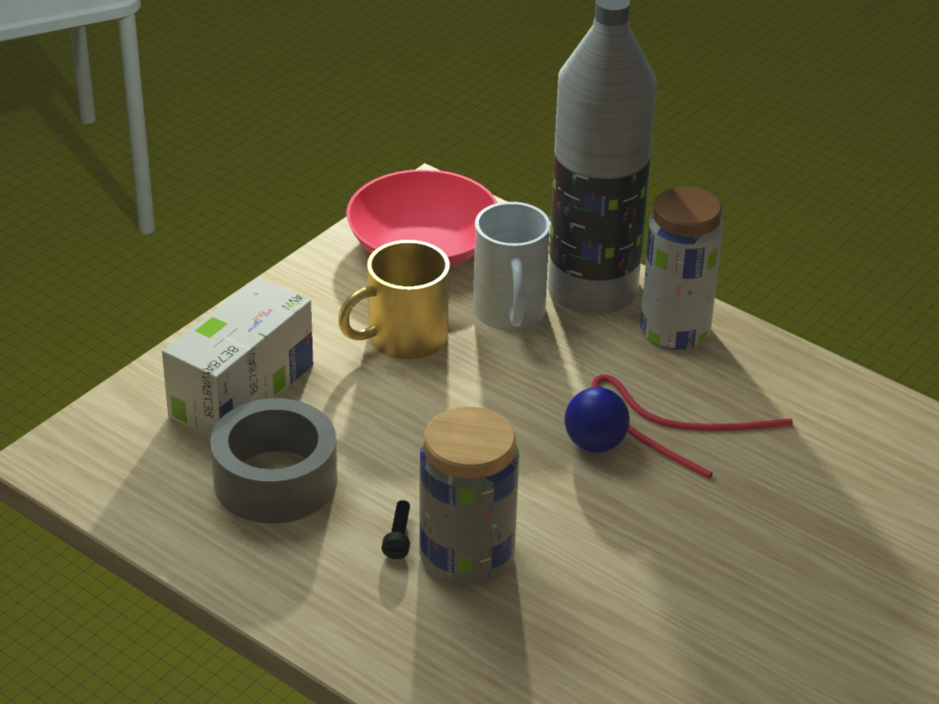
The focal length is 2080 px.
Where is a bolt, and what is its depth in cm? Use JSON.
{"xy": [398, 537], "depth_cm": 170.0}
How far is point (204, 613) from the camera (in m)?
1.668
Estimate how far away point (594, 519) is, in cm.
175.4
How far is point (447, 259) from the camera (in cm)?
189.8
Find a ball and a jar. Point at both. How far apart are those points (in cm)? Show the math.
Ball: at (597, 420), depth ≈ 178.2 cm
Jar: at (681, 268), depth ≈ 186.6 cm
Gap across the image ≈ 15.6 cm
Depth gap = 186.6 − 178.2 = 8.4 cm
Total distance = √(gap across the image² + depth gap²) = √(15.6² + 8.4²) = 17.7 cm
